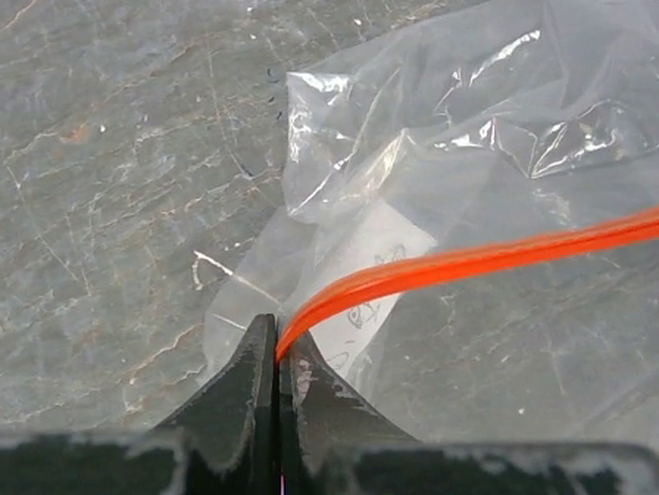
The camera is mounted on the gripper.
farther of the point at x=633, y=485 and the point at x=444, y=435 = point at x=444, y=435
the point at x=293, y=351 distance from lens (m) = 0.117
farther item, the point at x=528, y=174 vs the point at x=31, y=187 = point at x=31, y=187
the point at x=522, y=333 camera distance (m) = 0.310
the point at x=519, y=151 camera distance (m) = 0.342
